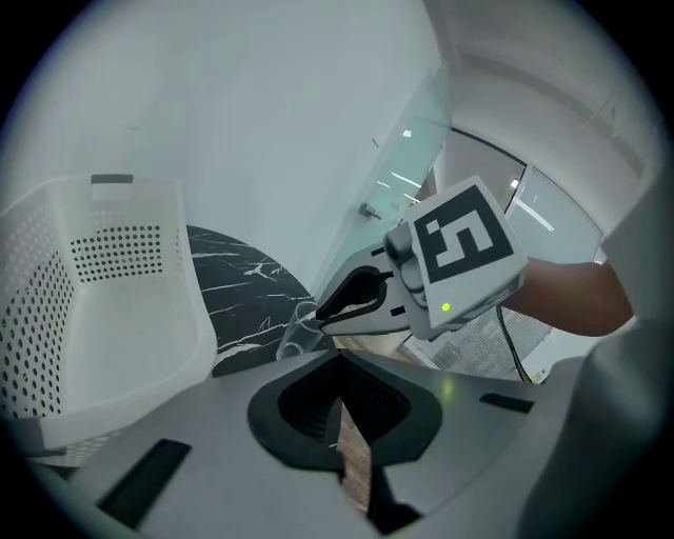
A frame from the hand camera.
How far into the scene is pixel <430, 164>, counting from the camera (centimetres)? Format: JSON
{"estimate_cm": 132.8}
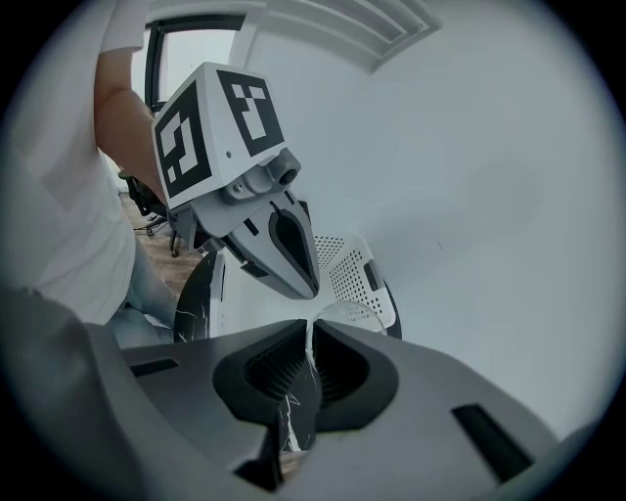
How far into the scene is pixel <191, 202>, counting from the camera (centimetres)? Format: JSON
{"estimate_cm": 7.2}
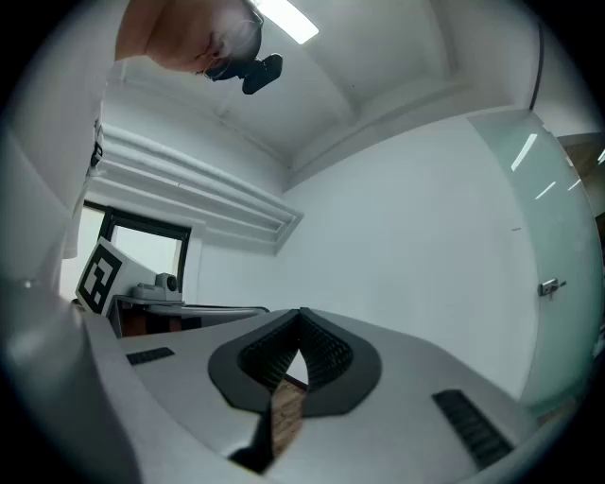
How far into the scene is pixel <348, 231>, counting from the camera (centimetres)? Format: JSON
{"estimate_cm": 127.4}
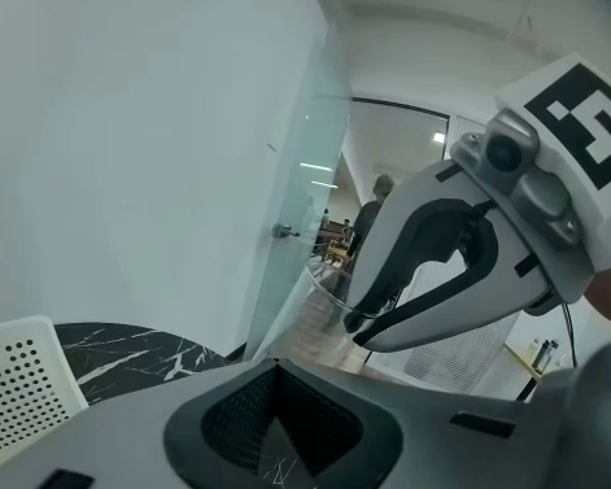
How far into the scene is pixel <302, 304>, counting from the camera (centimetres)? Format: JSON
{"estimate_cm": 11.4}
